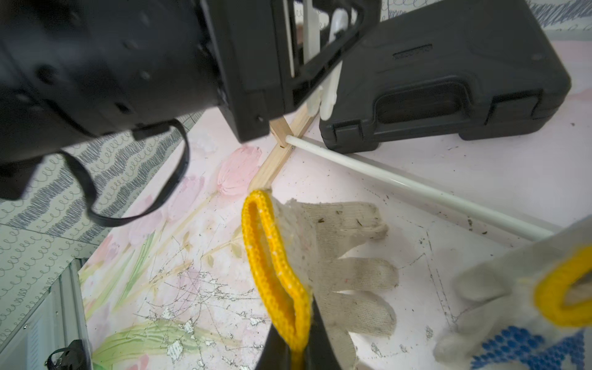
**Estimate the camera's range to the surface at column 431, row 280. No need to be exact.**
8 in

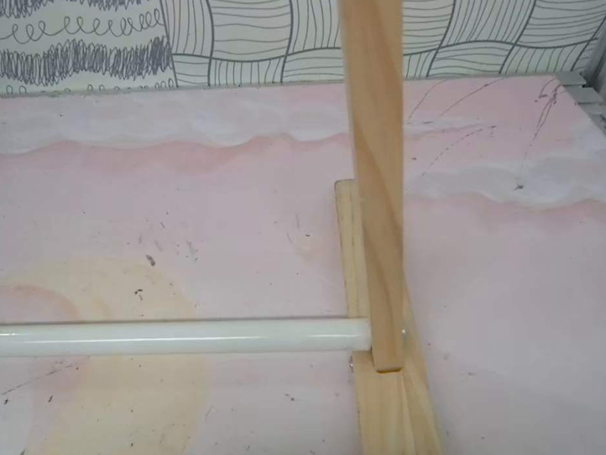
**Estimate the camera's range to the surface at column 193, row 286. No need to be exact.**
9 in

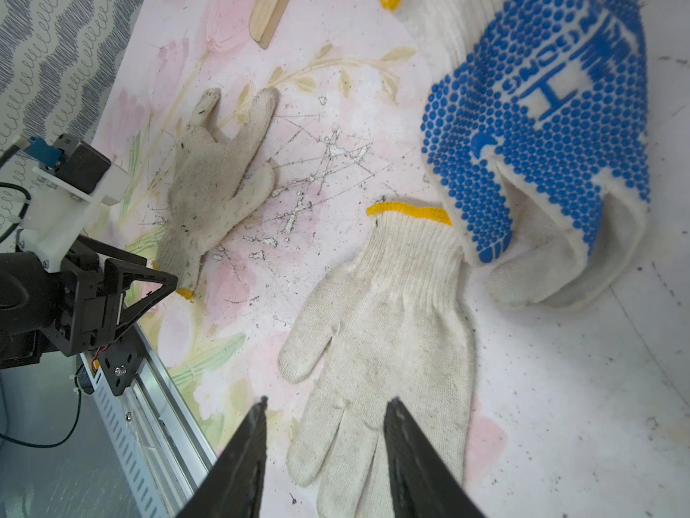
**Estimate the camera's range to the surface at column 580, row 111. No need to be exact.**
6 in

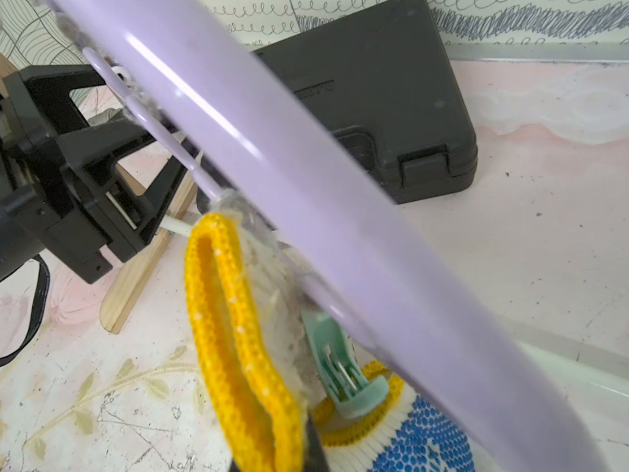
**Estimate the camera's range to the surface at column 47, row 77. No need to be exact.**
7 in

